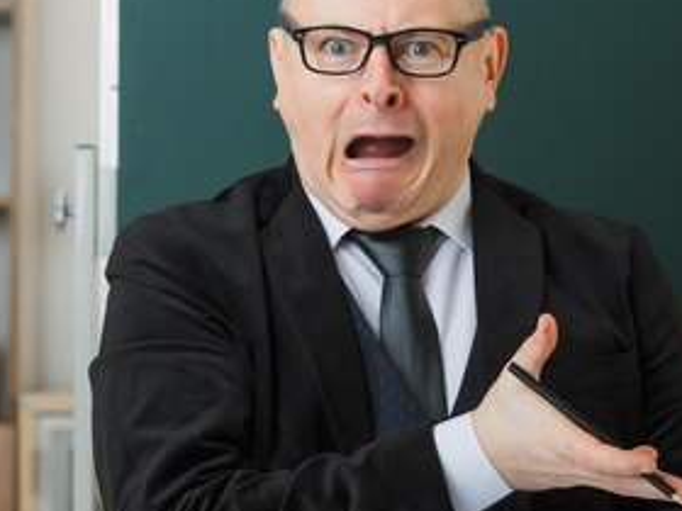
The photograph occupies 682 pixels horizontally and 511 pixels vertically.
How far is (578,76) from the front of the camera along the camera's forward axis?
2.99 meters

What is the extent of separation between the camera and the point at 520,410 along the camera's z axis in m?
1.57

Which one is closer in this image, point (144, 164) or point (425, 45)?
point (425, 45)

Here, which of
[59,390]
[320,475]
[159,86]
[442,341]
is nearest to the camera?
[320,475]

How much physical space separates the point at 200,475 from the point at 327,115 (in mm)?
431

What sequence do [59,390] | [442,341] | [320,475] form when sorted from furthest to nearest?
[59,390], [442,341], [320,475]

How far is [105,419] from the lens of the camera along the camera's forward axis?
1996mm

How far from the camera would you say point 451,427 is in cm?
167

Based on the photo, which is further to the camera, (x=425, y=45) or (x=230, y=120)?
(x=230, y=120)

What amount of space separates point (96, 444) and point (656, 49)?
4.23 ft

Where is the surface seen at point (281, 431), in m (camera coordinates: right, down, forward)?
(-0.06, 0.18, 2.06)

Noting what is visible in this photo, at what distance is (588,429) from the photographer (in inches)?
59.8

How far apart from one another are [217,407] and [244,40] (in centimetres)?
111

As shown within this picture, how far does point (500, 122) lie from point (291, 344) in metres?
0.98

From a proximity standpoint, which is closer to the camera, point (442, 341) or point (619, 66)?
point (442, 341)

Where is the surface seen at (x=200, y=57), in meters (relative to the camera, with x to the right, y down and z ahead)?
(-0.20, -0.28, 2.97)

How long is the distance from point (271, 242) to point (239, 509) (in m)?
0.42

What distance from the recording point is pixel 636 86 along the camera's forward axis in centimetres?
300

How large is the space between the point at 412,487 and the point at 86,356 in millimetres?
1560

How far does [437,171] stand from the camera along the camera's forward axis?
2.13m

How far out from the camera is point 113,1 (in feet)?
9.80

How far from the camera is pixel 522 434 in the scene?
1569 millimetres

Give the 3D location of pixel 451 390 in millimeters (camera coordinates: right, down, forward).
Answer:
(112, 136, 2094)
